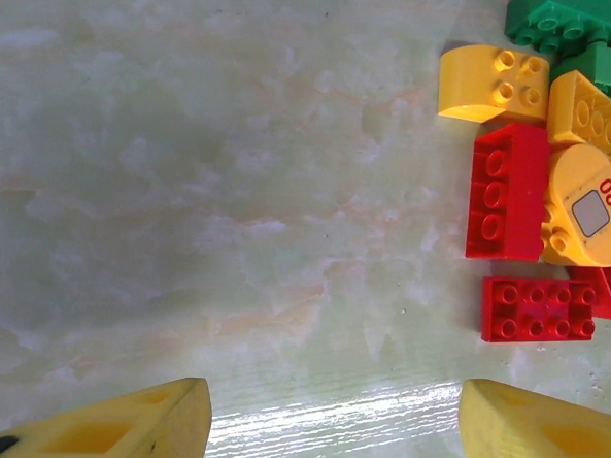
What's the horizontal offset of the red lego at [511, 157] from the tool tip in this view in millimetres? Answer: right by 81 mm
What's the approach-axis offset to the red lego at [511, 157] from the fingertips in millimetres? Answer: 118 mm
